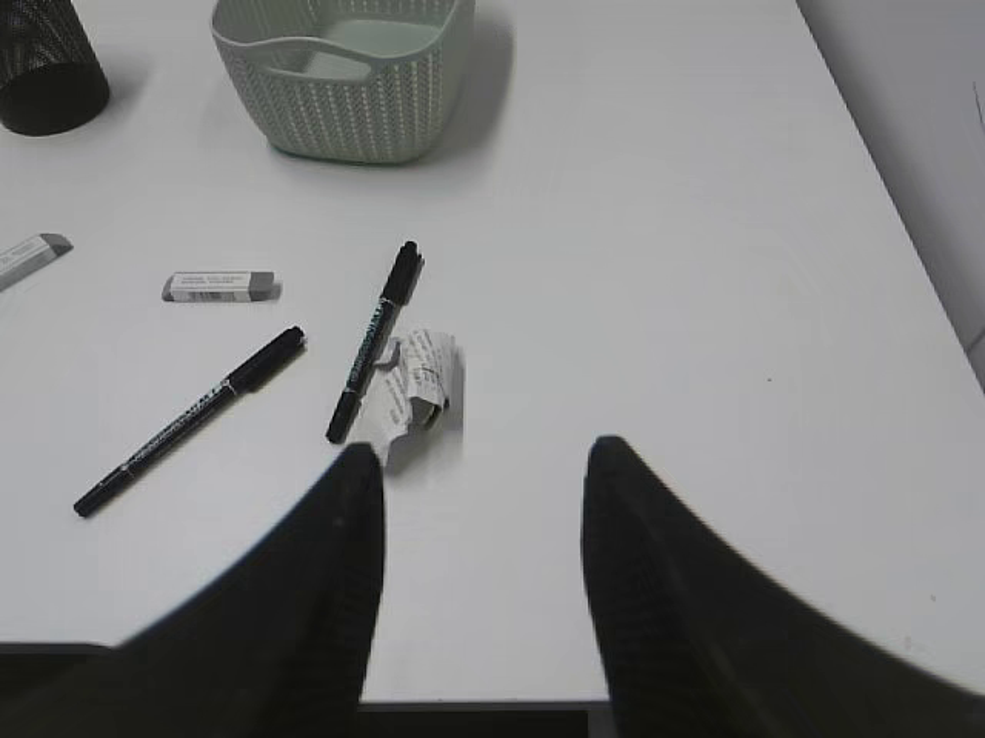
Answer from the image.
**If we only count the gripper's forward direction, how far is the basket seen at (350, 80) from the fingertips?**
Approximately 0.372 meters.

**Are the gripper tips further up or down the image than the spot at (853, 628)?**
Up.

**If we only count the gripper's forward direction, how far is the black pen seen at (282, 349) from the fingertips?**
Approximately 0.273 meters.

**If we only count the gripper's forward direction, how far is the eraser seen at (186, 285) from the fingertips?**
Approximately 0.314 meters.

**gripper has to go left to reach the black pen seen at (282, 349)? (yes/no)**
Yes.

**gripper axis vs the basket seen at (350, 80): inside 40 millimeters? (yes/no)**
No.

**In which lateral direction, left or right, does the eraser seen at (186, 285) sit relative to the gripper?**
Left.

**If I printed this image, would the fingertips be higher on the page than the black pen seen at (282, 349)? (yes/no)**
No.

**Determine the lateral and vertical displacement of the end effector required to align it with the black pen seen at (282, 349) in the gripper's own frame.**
Left: 0.106 meters / down: 0.100 meters.

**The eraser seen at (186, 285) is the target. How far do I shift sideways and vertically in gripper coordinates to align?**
Left: 0.167 meters / down: 0.078 meters.

